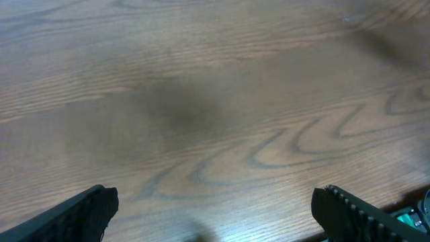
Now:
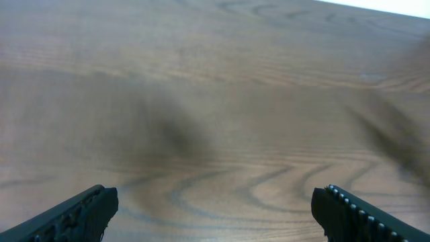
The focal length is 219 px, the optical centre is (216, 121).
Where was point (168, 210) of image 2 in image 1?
[193, 187]
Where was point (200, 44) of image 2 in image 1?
[183, 38]
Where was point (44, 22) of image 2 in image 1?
[48, 61]
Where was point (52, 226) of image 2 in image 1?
on the gripper
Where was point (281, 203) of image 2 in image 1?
[281, 160]
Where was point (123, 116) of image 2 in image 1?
[138, 124]
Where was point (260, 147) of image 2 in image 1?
[255, 119]
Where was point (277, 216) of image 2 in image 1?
[279, 172]
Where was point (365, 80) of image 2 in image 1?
[347, 24]
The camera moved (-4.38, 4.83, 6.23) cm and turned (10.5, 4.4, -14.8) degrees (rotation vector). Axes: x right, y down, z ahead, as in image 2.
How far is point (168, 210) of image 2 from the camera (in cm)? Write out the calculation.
Match in image 1: (193, 187)
Lens distortion: small
Corrected for the turn = (193, 187) rotated by (-10.5, -4.4, 14.8) degrees = (150, 223)
Shift in x = 150 - 168 = -18 px
Pixels from centre = 150 - 216 = -66 px
Depth = (focal length * move right - pixels from centre * move ahead) / shift = (219 * (-4.38) - (-66) * 6.23) / (-18) = (-959.22 - (-411.18)) / (-18) = -548.04 / (-18) = 30.4 cm
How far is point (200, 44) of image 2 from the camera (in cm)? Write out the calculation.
Match in image 1: (183, 38)
Lens distortion: small
Corrected for the turn = (183, 38) rotated by (-10.5, -4.4, 14.8) degrees = (184, 73)
Shift in y = 73 - 44 = 29 px
Pixels from centre = 73 - 121 = -48 px
Depth = (focal length * move down - pixels from centre * move ahead) / shift = (219 * 4.83 - (-48) * 6.23) / 29 = (1057.77 - (-299.04)) / 29 = 1356.81 / 29 = 46.8 cm
